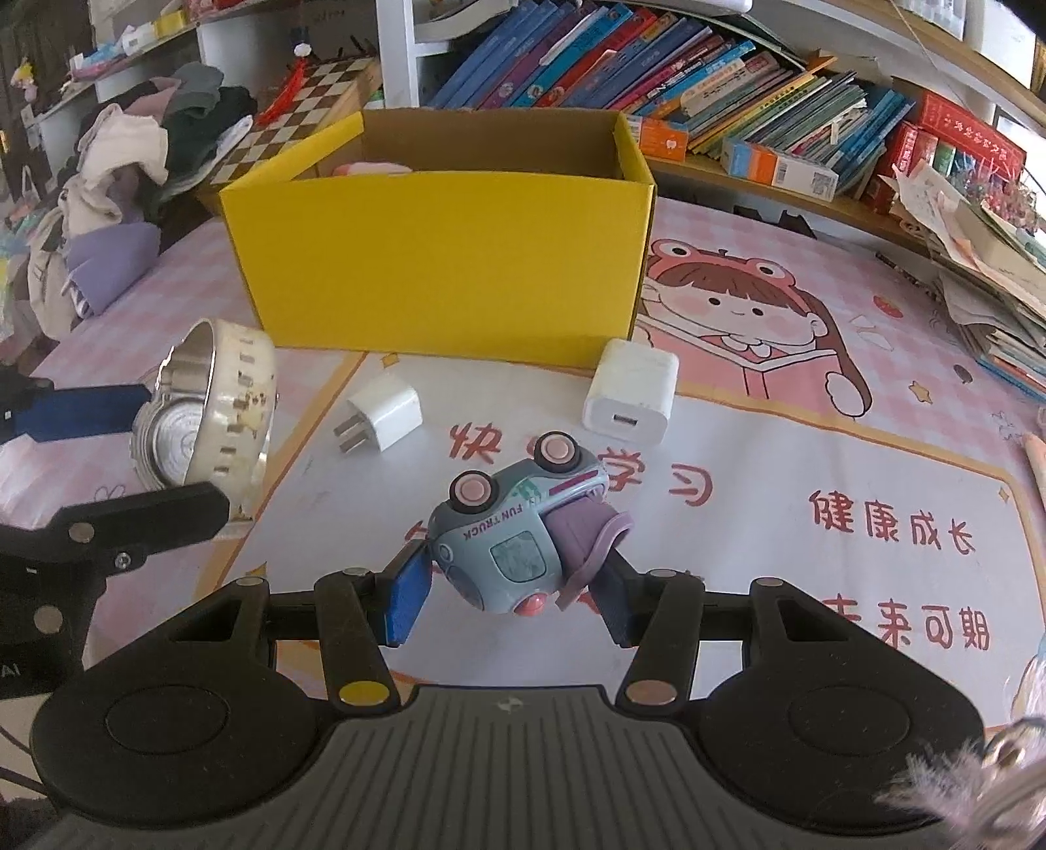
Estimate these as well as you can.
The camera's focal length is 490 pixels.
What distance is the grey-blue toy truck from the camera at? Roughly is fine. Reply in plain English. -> 5 in or so.
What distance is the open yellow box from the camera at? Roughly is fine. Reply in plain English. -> 10 in or so.
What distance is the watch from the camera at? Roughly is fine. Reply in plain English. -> 4 in or so.
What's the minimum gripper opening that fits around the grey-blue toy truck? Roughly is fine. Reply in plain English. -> That'd be about 2 in.
